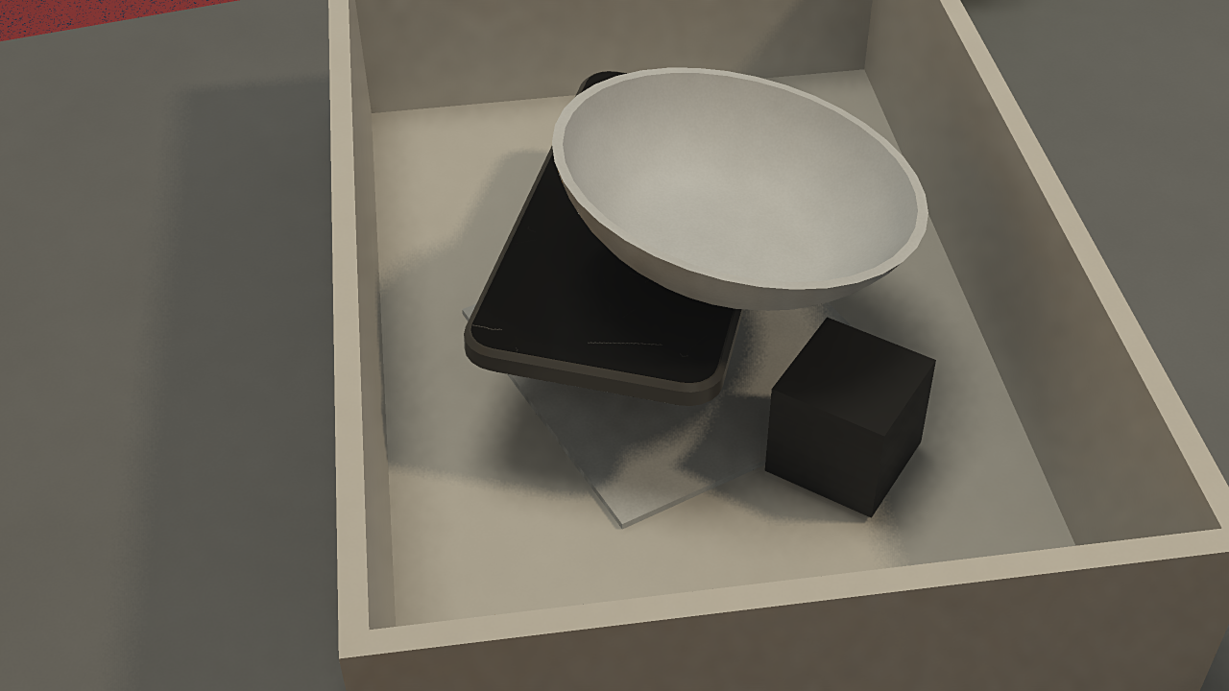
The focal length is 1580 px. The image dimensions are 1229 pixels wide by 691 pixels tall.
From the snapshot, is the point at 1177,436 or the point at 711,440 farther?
the point at 711,440

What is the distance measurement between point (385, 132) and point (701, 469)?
0.20 meters

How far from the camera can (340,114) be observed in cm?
46.4

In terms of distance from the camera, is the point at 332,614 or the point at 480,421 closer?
the point at 332,614

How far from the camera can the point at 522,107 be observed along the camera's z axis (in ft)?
1.93

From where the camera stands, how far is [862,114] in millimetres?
582

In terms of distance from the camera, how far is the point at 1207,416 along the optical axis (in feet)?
1.56

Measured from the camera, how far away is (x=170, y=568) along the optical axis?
438 millimetres

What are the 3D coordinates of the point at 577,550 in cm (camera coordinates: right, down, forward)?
(-1.0, 5.7, 43.7)

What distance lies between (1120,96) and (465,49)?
0.25 meters

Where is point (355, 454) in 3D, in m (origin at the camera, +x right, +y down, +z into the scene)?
(-0.060, 0.025, 0.367)

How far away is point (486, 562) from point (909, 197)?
158 mm

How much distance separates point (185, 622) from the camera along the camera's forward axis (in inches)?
16.73

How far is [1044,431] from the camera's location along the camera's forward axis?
1.483 ft

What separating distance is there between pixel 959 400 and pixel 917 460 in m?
0.03

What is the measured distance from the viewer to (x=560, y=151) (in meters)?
0.43

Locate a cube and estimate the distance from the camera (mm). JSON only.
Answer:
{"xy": [848, 416], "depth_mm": 424}

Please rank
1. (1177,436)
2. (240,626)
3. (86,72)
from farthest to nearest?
(86,72), (240,626), (1177,436)
